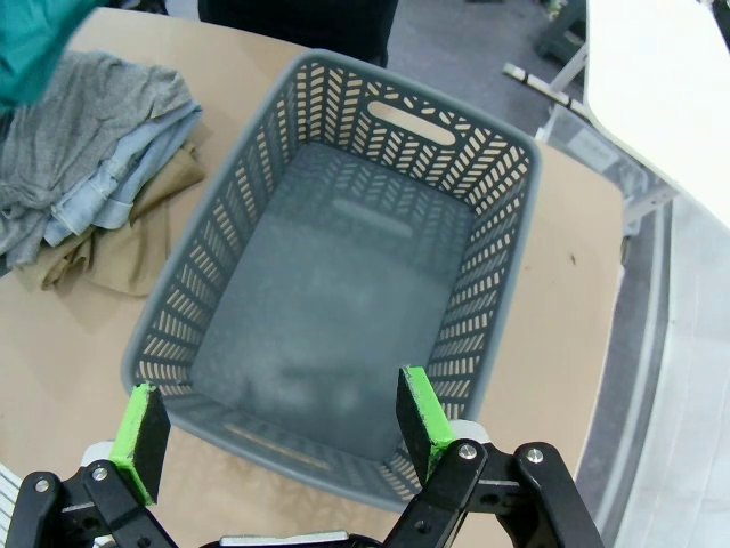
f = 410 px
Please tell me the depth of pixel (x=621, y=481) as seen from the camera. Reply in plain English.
Looking through the camera, pixel (x=621, y=481) is about 1.226 metres away.
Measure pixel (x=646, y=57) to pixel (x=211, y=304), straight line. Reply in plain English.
From pixel (x=646, y=57) to pixel (x=211, y=304) it is 0.883 metres.
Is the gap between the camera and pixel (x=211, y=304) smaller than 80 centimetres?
yep
